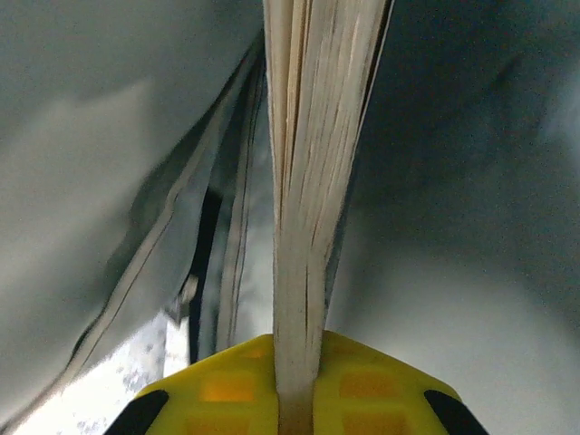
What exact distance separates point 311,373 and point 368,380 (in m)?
0.013

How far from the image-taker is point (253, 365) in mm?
73

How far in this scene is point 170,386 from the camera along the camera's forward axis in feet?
0.215

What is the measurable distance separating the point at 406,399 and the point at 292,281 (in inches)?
1.10

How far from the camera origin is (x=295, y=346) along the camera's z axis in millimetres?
64

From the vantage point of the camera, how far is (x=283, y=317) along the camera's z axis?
6.3 centimetres

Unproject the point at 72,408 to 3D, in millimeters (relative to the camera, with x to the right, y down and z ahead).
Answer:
(-351, 305, 560)

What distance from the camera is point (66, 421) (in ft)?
1.830

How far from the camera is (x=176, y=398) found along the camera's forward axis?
0.202 feet

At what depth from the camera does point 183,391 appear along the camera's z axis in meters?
0.064

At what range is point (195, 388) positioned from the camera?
0.066m

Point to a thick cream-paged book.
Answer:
(308, 181)

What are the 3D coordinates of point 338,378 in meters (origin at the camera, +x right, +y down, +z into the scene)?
(0.009, 0.032, 0.069)

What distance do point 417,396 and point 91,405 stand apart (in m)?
0.683
